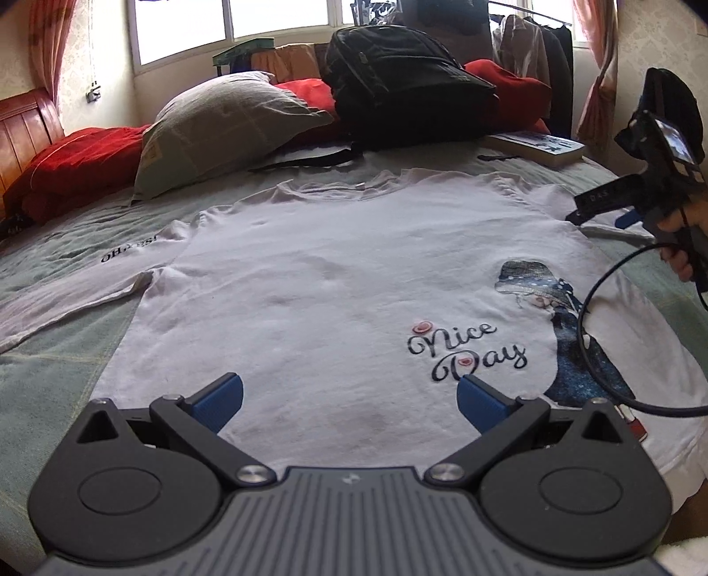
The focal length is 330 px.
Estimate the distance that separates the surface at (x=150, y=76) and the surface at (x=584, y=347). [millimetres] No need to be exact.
About 2922mm apart.
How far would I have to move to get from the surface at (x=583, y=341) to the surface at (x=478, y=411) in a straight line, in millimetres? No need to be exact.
About 143mm.
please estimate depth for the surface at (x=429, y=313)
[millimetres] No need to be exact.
Estimated at 230mm.
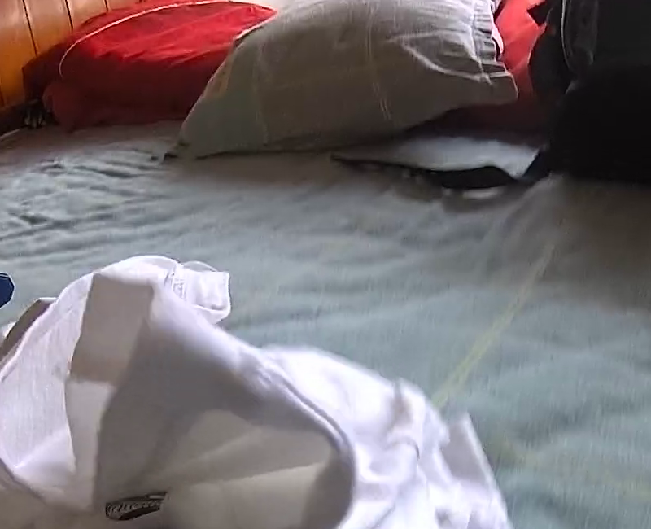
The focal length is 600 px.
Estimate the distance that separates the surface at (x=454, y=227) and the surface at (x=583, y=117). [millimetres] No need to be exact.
About 161mm apart.
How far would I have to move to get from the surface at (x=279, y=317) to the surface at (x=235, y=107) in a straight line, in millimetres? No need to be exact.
About 456mm.
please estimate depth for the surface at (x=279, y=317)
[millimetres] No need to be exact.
Estimated at 384mm.
